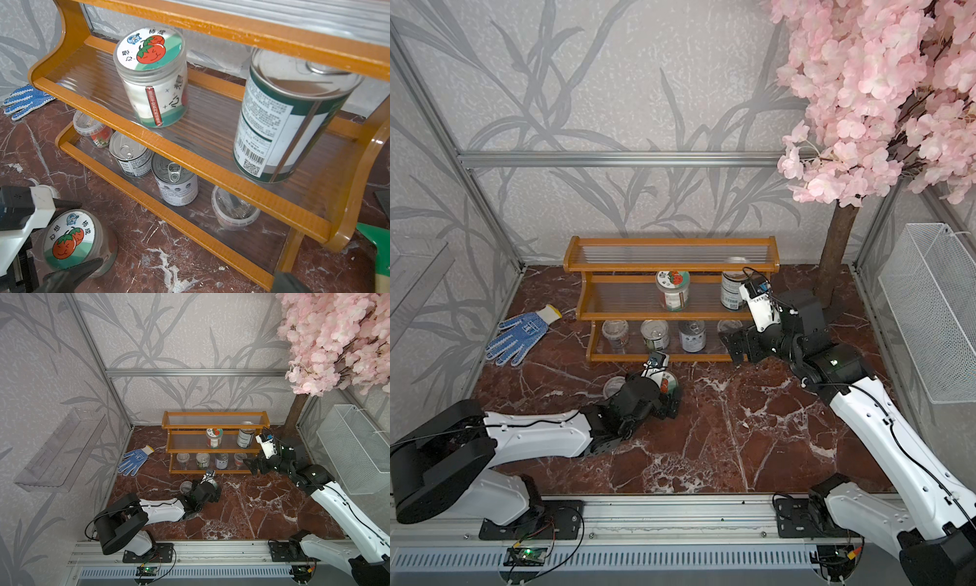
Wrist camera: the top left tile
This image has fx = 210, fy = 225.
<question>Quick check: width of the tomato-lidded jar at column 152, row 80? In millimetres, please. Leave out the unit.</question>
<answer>77</answer>
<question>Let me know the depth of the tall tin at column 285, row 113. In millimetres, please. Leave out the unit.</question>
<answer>151</answer>
